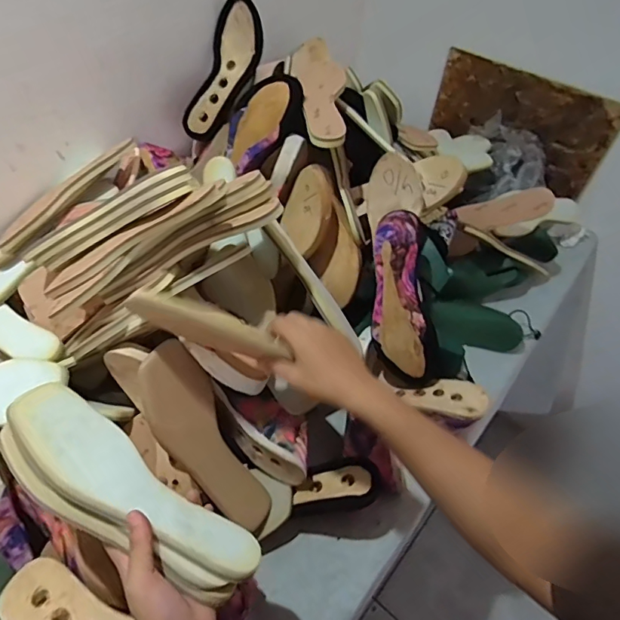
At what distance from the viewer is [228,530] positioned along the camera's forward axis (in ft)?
1.35

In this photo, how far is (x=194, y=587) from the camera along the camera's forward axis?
37.6 cm

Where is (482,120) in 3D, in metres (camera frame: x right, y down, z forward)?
(0.376, -0.414, 1.019)

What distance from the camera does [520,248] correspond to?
2.925ft

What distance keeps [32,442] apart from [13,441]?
1.10 inches

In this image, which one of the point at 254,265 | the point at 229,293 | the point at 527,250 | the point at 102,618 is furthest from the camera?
the point at 527,250

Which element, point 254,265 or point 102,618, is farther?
point 254,265

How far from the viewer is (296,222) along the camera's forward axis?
0.69 meters

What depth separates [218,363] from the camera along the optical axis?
1.702 feet

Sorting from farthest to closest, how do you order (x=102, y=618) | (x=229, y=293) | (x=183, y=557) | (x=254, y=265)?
(x=254, y=265)
(x=229, y=293)
(x=102, y=618)
(x=183, y=557)

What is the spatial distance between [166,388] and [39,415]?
143mm

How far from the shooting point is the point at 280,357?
474mm

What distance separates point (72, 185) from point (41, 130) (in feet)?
0.30

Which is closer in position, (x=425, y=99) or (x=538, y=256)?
(x=538, y=256)

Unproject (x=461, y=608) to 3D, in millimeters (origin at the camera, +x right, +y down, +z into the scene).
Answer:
(351, 693, 1085)

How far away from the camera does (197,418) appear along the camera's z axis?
0.54 metres

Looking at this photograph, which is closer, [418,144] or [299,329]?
[299,329]

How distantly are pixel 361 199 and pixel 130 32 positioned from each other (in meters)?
0.45

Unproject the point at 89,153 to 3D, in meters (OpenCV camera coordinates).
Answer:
(-0.347, -0.246, 0.734)

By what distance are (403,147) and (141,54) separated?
0.50 meters

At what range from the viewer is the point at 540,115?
934mm

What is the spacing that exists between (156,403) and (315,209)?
0.34 m

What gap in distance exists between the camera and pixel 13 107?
627 mm
